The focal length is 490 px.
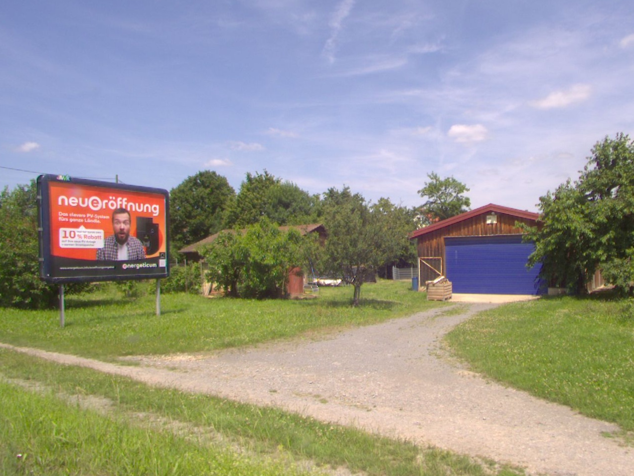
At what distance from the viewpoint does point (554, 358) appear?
7.97 metres

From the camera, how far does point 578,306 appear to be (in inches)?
684

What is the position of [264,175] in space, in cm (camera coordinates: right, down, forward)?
(-579, -687, 5804)

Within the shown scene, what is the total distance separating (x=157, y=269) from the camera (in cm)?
1684

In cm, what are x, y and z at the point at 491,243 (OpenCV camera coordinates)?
(1000, 26, 2708)

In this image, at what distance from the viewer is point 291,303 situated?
67.4 feet

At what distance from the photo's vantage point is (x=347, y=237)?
18057mm

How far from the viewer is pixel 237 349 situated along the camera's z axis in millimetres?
11610

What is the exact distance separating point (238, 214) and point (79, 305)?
36.1m

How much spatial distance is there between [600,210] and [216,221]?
47.1m

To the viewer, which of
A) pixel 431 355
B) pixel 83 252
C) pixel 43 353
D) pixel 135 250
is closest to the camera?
pixel 431 355

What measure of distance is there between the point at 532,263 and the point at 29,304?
21737 millimetres

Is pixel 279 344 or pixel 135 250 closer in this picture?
pixel 279 344

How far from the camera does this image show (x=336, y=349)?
36.8 ft

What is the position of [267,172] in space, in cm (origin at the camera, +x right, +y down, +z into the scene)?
(-543, -718, 5780)

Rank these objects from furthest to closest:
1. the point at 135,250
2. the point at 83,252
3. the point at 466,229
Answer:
the point at 466,229 → the point at 135,250 → the point at 83,252

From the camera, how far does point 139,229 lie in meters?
16.4

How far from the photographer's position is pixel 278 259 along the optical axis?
69.5 ft

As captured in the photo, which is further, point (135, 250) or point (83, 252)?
point (135, 250)

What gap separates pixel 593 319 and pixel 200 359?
10.4 m

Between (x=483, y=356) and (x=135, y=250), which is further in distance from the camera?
(x=135, y=250)

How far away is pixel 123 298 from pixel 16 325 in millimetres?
8824

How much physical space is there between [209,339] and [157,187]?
6659 millimetres
